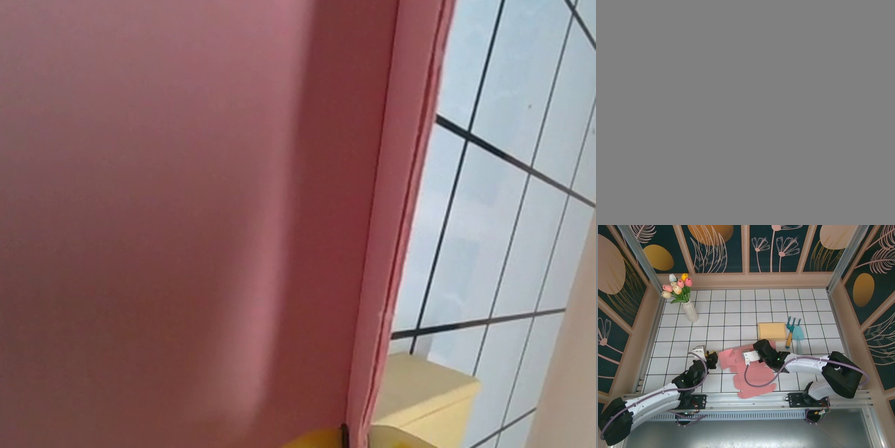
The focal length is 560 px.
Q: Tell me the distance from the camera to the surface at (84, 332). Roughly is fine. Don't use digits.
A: Twelve centimetres
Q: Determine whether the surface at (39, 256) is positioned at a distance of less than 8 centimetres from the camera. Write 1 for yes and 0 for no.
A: 0
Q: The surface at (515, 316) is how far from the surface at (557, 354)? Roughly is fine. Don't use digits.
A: Eighteen centimetres
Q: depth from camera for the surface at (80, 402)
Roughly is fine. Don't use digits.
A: Thirteen centimetres
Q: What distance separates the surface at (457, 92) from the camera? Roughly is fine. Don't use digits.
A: Twenty-five centimetres
